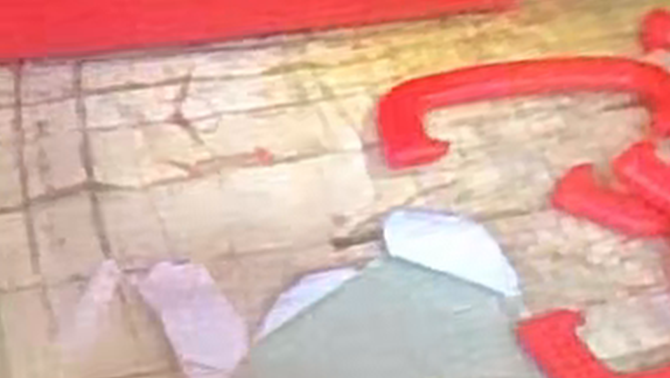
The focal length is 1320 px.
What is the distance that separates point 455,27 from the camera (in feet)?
1.99

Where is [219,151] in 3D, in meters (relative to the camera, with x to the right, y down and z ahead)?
(-0.048, -0.016, 0.546)

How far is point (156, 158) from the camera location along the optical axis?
0.54m

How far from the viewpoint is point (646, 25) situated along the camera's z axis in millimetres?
613

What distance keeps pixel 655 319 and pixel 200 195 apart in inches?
7.03

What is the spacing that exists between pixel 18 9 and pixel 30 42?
2.6 centimetres

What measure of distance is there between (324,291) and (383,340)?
0.03 metres

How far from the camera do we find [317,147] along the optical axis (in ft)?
1.81

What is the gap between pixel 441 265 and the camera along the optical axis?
51.2 cm

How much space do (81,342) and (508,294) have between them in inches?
6.29

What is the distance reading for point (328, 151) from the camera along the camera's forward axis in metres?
0.55

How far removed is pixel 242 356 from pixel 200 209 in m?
0.08

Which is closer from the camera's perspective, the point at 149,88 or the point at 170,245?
the point at 170,245

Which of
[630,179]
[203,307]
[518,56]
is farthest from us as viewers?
[518,56]

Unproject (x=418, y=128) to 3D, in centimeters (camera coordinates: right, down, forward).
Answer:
(3.5, -2.5, 55.6)

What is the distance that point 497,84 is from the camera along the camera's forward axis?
58.0cm

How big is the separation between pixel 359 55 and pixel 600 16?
4.61 inches

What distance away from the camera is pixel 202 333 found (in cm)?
47.0

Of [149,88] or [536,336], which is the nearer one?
[536,336]

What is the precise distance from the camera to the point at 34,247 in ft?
1.65

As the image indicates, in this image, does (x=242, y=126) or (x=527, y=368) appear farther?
(x=242, y=126)

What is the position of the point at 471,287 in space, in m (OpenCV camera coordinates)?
(0.051, 0.037, 0.506)

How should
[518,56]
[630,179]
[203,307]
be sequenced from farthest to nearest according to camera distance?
1. [518,56]
2. [630,179]
3. [203,307]
